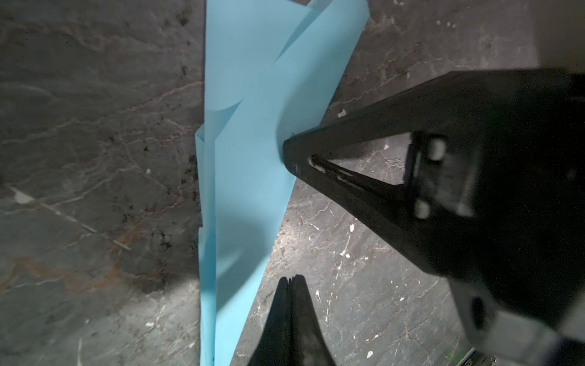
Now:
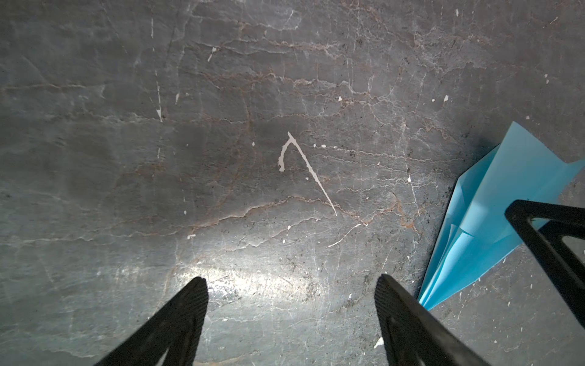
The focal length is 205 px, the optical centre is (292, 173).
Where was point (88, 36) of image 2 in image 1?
out of view
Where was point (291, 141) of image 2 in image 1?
out of view
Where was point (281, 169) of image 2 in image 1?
out of view
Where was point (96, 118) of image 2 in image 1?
out of view
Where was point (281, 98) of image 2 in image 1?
out of view
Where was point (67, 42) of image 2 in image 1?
out of view
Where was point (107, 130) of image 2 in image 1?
out of view
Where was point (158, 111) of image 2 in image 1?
out of view
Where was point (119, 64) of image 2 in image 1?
out of view
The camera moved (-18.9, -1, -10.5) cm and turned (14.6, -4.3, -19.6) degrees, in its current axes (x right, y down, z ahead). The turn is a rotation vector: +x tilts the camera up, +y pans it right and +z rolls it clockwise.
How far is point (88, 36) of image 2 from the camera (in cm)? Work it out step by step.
In image 1: out of view, so can't triangulate
Depth ~ 10.0 cm
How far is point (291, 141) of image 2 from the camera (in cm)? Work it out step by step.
In image 1: out of view, so can't triangulate
Depth ~ 14.0 cm
